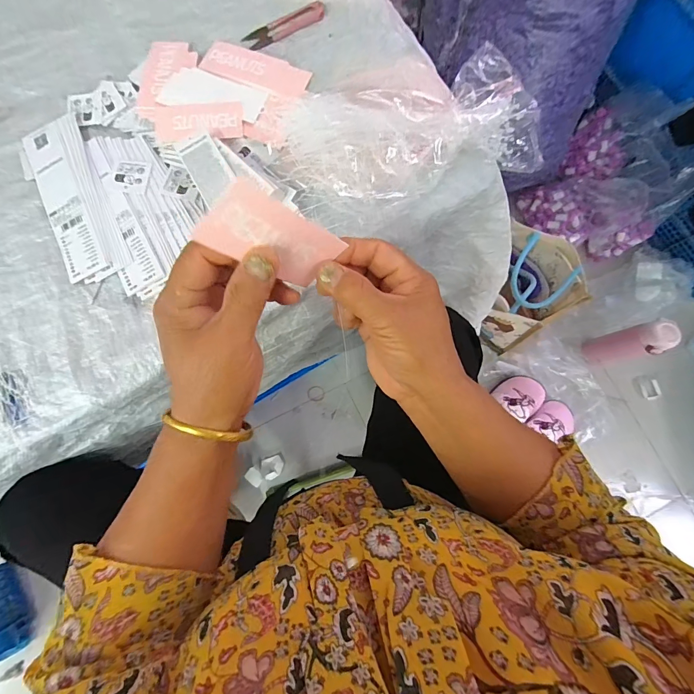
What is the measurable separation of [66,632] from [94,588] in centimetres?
2.9

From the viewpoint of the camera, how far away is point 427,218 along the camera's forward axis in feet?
1.321

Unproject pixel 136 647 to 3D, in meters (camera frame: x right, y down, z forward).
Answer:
(-0.134, 0.191, 0.230)

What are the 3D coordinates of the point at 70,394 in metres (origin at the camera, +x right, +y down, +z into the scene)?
(-0.272, 0.047, 0.355)

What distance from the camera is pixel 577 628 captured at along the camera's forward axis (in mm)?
175

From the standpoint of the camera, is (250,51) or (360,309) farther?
(250,51)

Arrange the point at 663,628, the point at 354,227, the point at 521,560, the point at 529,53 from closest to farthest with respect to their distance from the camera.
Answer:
the point at 663,628
the point at 521,560
the point at 354,227
the point at 529,53

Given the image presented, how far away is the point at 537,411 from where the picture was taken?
829 millimetres

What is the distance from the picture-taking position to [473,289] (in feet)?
1.862

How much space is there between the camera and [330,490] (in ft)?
1.140

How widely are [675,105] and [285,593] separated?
1.050 meters

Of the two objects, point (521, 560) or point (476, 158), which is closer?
point (521, 560)

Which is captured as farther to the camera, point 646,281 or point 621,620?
point 646,281

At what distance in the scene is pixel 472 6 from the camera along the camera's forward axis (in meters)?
0.695

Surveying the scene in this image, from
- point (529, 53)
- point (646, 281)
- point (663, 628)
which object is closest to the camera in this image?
point (663, 628)

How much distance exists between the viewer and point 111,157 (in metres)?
0.398

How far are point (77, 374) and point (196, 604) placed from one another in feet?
0.800

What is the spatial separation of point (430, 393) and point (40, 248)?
428 millimetres

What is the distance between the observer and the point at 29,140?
40.6 centimetres

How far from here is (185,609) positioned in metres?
0.258

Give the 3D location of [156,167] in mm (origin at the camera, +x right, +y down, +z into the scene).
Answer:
(-211, -198, 398)

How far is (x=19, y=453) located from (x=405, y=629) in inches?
15.47

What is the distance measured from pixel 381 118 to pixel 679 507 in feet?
3.616
